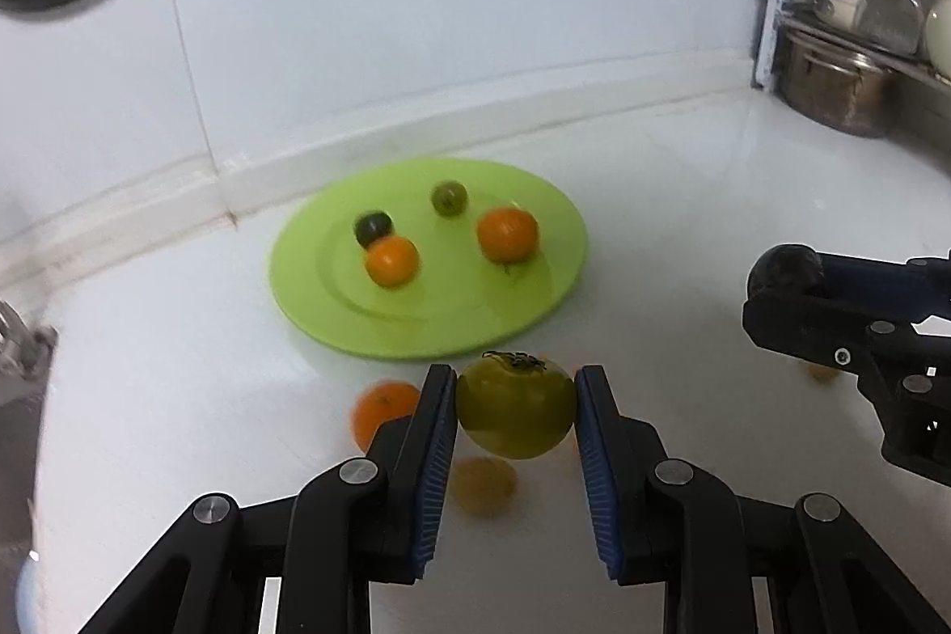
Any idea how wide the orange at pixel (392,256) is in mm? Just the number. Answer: 34
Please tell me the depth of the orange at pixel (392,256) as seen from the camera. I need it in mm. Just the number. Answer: 302
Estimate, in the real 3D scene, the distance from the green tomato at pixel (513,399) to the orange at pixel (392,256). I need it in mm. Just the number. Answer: 211
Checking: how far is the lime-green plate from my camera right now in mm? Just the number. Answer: 306
